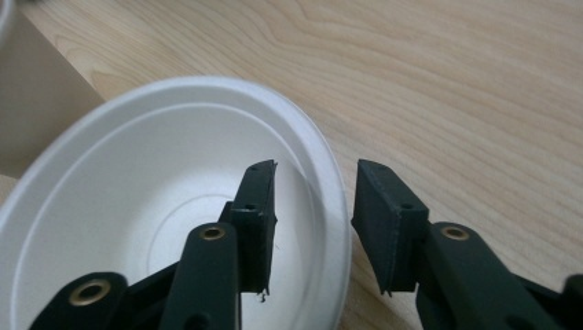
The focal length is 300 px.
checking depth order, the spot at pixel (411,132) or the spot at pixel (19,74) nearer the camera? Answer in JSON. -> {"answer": "spot at pixel (19,74)"}
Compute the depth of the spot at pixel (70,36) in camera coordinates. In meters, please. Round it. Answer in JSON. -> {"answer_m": 0.25}
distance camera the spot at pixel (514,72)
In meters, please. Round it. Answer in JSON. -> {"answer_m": 0.15}
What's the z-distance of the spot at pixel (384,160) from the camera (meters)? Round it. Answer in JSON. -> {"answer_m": 0.15}
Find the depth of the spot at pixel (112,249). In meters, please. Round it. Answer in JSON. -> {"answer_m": 0.14}
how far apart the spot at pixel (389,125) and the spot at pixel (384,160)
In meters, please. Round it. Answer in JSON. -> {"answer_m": 0.02}
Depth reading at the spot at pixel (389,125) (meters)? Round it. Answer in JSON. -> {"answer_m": 0.15}
